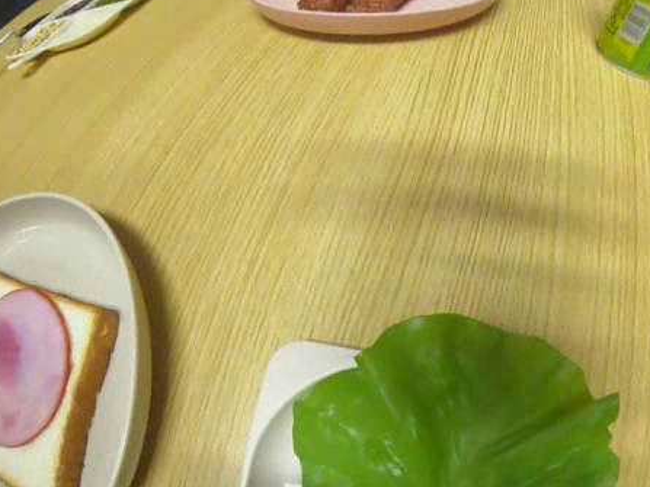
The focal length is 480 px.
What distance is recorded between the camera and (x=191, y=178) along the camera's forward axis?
0.261 meters

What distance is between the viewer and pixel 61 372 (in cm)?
18.6

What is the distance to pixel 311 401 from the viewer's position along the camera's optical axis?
162 millimetres

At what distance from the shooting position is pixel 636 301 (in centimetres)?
18.4

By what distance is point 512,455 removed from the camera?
0.446 ft

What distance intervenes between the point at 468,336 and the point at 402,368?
0.028 metres

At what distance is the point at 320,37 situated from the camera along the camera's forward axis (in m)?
0.329

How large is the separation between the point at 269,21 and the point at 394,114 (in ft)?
0.584

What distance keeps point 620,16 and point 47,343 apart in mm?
406

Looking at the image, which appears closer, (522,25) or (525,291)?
(525,291)

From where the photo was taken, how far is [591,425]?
0.436 feet

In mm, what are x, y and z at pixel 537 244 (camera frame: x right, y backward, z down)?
(98, -208, -2)

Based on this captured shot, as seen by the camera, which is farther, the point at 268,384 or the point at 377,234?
the point at 377,234

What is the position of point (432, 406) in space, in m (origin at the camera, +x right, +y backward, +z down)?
(0.036, -0.151, 0.064)

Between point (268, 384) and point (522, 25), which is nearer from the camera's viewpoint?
point (268, 384)

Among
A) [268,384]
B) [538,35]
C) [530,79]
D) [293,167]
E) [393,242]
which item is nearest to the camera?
[268,384]

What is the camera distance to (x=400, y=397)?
6.03 inches

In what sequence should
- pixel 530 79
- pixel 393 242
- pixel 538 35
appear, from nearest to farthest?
pixel 393 242 → pixel 530 79 → pixel 538 35

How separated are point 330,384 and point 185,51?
32.3cm

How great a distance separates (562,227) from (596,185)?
42 mm

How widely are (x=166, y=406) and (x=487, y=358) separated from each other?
0.458ft

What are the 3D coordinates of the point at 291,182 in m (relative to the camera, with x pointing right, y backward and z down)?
(-0.018, -0.248, -0.037)

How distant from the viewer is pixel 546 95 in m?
0.270
